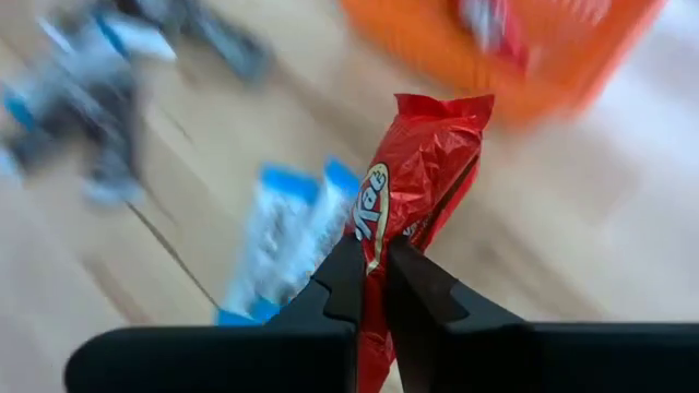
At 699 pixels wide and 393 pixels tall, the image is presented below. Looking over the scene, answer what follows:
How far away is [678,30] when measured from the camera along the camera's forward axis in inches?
8.34

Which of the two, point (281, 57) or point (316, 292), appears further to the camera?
point (281, 57)

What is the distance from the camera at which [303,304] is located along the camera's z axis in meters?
0.065

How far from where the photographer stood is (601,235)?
0.191m

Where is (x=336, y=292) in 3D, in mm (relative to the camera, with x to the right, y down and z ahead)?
(-2, 19, 69)

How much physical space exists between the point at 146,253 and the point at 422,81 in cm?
20.0

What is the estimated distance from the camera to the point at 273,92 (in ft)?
0.752

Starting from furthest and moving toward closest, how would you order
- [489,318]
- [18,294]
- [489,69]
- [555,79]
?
[18,294]
[555,79]
[489,69]
[489,318]

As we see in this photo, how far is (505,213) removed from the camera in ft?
0.651

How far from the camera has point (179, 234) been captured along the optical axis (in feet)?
0.703

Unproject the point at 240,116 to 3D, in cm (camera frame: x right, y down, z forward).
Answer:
(-6.8, -5.1, 22.8)

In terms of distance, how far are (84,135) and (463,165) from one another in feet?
0.822

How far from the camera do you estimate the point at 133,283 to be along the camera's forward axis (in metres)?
0.210

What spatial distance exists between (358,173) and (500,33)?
10.8 centimetres

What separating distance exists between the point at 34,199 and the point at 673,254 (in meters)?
0.381

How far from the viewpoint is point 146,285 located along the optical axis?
0.686 ft

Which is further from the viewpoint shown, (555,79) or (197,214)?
(197,214)

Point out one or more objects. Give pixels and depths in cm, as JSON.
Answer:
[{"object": "red candy bar", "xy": [410, 174], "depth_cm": 9.5}]
